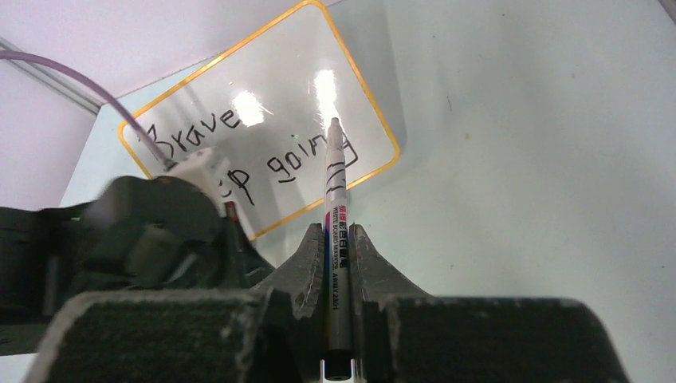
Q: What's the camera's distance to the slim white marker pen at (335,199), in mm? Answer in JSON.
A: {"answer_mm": 140}
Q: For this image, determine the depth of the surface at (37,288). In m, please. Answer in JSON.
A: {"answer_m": 0.197}
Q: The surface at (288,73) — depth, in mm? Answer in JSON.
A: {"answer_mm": 388}
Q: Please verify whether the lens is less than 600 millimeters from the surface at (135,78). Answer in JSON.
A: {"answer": false}
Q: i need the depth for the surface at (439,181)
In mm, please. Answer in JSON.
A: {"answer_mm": 406}
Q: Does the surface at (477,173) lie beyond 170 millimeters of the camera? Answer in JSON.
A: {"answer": true}
